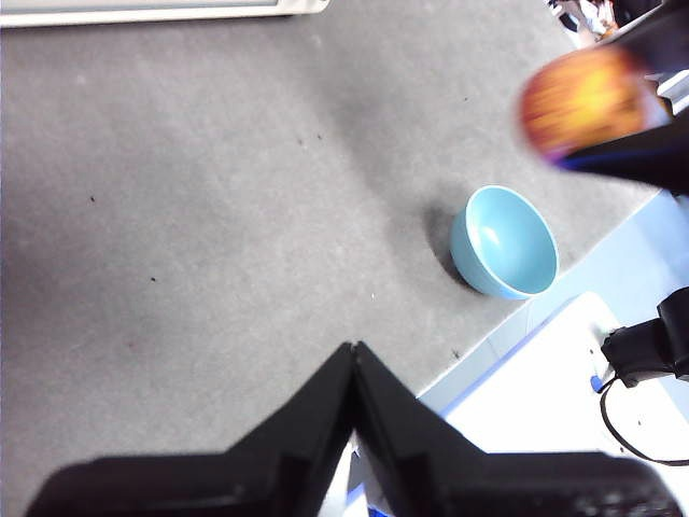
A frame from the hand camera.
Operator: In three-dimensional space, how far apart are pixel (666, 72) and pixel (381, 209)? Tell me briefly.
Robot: About 28.7cm, straight-line.
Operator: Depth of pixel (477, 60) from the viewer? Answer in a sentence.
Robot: It's roughly 67.9cm from the lens.
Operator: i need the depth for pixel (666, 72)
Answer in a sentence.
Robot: I'd say 23.0cm.
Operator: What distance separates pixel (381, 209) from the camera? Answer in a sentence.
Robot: It's about 48.8cm away.
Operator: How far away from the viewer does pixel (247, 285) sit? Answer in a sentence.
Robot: It's about 38.5cm away.
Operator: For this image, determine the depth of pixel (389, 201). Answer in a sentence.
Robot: It's roughly 49.7cm from the lens.
